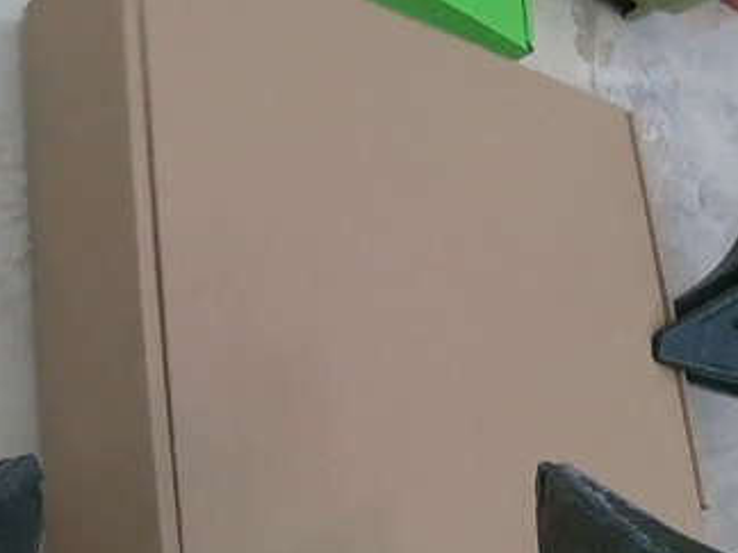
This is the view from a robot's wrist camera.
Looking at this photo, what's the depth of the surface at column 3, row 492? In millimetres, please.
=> 126
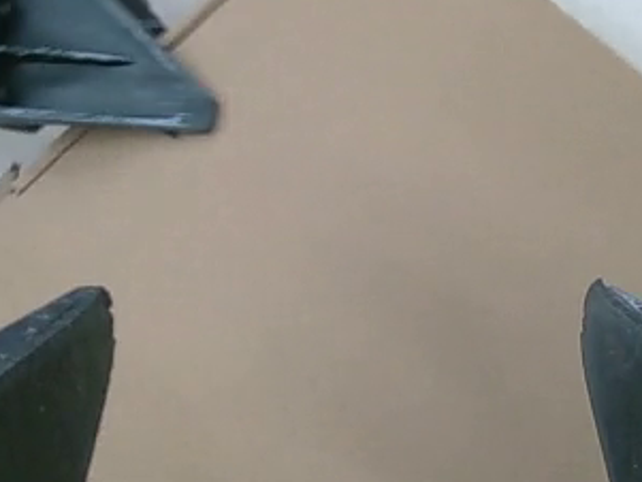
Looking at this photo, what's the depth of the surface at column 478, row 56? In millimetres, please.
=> 293
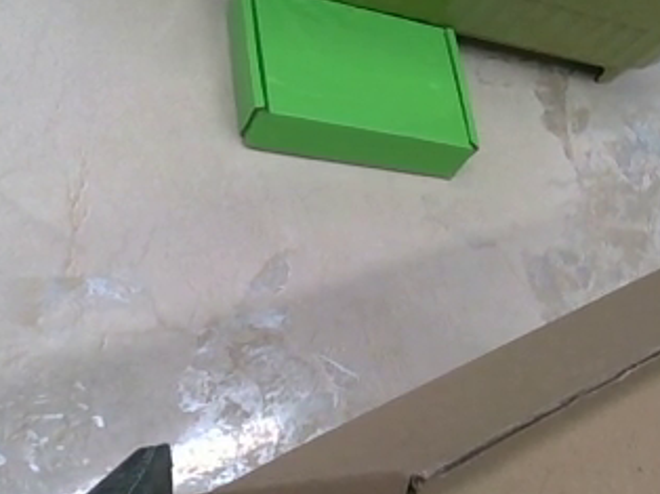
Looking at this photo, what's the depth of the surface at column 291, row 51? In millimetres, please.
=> 417
